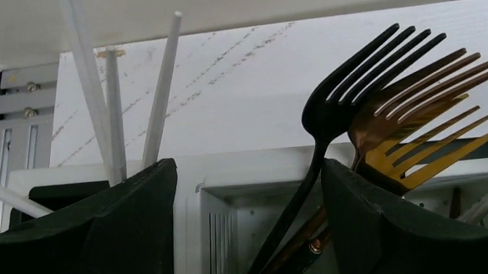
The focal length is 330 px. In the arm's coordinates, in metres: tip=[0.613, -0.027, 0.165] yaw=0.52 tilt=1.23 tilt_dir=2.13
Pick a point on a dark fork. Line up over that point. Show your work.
Dark fork: at (333, 104)
Spot straight below the gripper: (248, 169)
Gap right in the picture ≈ 0.038 m
Gap up in the picture ≈ 0.018 m
Picture right, in the arm's axes = (cos(yaw), sin(yaw)) = (cos(0.52), sin(0.52)) = (0.868, 0.497)
Picture up, in the arm's axes = (-sin(yaw), cos(yaw)) = (-0.497, 0.868)
Move = gap right · picture right + gap up · picture up = 0.038 · (0.868, 0.497) + 0.018 · (-0.497, 0.868) = (0.024, 0.035) m
Target = tip + move = (0.613, -0.027) + (0.024, 0.035) = (0.637, 0.008) m
Length of the move = √(0.024² + 0.035²) = 0.042 m
Lined up already (within 0.02 m)? 0.042 ≥ 0.02, so no
